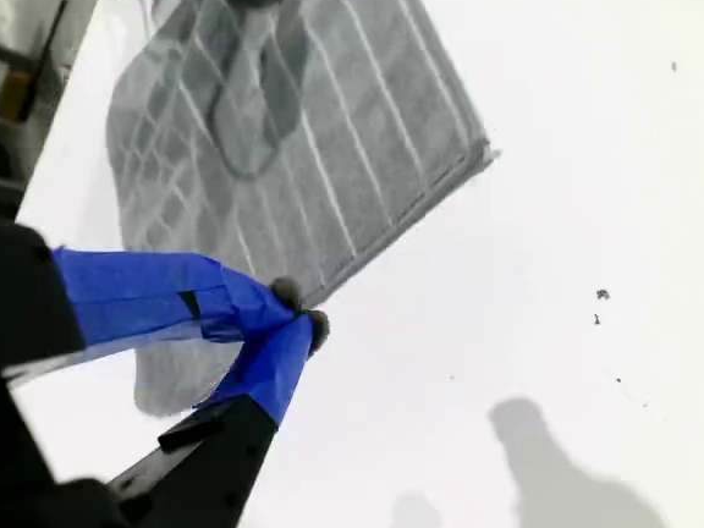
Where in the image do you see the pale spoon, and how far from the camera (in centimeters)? I can't tell, because I don't see any pale spoon.
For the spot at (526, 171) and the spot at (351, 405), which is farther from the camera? the spot at (351, 405)
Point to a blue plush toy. I don't see a blue plush toy.
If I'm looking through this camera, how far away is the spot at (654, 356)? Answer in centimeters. 17.1 cm
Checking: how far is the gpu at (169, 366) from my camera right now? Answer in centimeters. I can't spot any gpu.
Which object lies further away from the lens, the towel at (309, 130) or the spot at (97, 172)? the spot at (97, 172)
